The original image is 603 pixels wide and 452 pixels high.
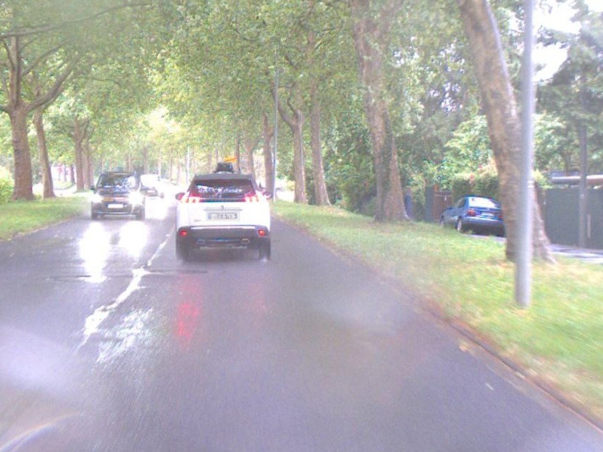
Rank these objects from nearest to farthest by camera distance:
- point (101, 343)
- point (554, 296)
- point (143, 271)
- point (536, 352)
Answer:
point (536, 352), point (101, 343), point (554, 296), point (143, 271)

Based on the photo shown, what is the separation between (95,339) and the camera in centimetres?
1081

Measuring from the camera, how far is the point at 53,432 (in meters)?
7.04

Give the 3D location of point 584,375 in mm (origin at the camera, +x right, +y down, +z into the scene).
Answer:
(2061, 1037, 8530)

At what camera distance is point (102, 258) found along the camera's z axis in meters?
21.6

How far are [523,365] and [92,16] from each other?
38.6 metres

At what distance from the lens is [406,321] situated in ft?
40.8

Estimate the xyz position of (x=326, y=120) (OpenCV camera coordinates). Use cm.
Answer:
(125, -510, 5878)

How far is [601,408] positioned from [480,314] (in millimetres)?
4361

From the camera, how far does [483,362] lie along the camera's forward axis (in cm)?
974

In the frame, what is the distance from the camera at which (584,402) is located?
788cm

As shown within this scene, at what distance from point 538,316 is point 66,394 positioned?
17.4 ft

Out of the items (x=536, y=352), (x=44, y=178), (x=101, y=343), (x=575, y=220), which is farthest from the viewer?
(x=44, y=178)

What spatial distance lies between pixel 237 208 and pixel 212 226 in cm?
54

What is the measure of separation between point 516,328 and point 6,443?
17.9ft

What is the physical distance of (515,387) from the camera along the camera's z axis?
28.3ft

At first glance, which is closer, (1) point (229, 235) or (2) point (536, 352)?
(2) point (536, 352)

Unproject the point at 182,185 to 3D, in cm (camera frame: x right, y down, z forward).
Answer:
(-213, -68, 2055)

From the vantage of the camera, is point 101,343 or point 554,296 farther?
point 554,296

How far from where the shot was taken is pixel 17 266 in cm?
1990

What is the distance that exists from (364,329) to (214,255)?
9142 millimetres

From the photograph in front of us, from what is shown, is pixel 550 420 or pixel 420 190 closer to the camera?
pixel 550 420

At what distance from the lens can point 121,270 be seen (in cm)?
1886
